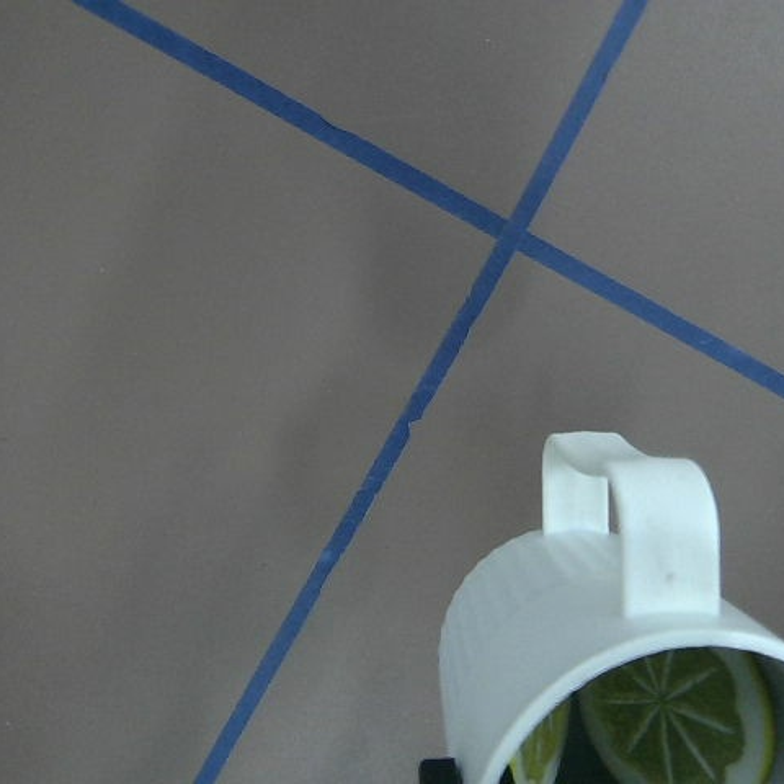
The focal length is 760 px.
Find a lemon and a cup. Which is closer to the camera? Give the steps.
Lemon: pixel (675, 717), depth ≈ 17.6 cm
Cup: pixel (580, 596), depth ≈ 15.0 cm
Compare the depths: 15.0 < 17.6
Closer to the camera: cup
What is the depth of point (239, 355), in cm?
36.0
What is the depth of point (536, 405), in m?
0.373
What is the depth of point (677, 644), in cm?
12.9
